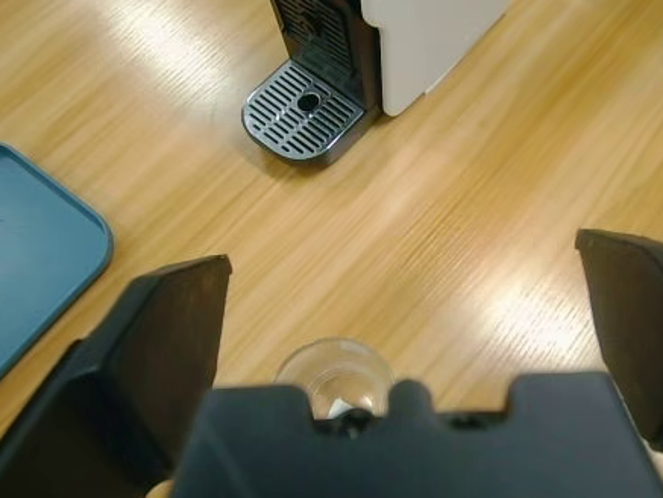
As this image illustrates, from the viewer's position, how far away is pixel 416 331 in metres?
0.330

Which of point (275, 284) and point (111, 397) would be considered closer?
point (111, 397)

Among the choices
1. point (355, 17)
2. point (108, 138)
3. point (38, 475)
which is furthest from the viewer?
point (108, 138)

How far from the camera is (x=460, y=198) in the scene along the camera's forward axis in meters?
0.368

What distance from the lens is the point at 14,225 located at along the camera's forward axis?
1.308 feet

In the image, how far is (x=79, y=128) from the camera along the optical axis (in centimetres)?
43.2

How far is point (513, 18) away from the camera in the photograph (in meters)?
0.432

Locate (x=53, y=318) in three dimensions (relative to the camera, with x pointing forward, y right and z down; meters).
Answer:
(0.360, -0.202, 0.052)

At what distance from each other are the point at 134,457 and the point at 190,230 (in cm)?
31.1

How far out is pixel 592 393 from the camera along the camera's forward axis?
0.166ft

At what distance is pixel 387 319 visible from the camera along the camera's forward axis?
33.6 cm

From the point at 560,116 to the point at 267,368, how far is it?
327 millimetres

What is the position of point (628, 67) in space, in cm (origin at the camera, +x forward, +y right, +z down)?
(39.7, 27.4, -16.9)

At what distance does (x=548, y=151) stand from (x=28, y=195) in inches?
17.06

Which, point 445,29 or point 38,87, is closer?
point 445,29

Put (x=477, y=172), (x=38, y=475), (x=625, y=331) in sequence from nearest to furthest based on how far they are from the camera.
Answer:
1. (x=38, y=475)
2. (x=625, y=331)
3. (x=477, y=172)

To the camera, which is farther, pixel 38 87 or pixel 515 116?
pixel 38 87

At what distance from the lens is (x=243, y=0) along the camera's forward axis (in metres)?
0.471

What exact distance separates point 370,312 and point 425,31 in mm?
213

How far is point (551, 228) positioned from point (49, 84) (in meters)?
0.458

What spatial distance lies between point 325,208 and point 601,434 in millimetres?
338

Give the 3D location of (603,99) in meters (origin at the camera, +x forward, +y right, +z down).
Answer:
(0.388, 0.243, -0.135)

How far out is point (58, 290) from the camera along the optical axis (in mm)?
372
